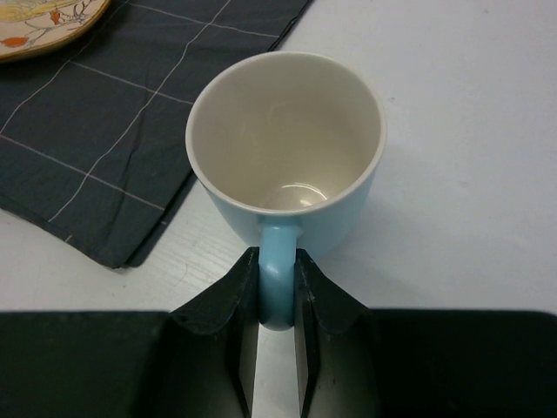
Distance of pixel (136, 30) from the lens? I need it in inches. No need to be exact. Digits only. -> 12
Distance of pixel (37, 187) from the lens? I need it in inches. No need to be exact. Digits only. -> 10
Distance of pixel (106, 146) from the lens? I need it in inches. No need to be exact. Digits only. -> 10
